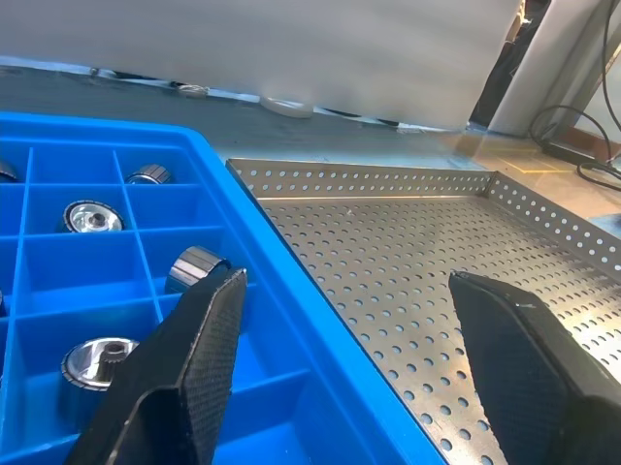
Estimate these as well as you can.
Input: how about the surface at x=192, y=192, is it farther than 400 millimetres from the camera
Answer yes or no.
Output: no
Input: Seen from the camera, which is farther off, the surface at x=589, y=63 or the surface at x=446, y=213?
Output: the surface at x=589, y=63
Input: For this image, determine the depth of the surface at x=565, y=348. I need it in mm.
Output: 68 millimetres
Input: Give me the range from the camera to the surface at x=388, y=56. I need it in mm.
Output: 686 millimetres
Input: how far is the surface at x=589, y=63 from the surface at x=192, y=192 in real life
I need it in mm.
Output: 1121 millimetres
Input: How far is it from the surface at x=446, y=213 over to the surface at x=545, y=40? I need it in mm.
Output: 714 millimetres
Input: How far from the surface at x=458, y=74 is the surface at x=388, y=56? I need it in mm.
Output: 190 millimetres
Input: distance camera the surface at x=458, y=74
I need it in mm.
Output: 779 millimetres
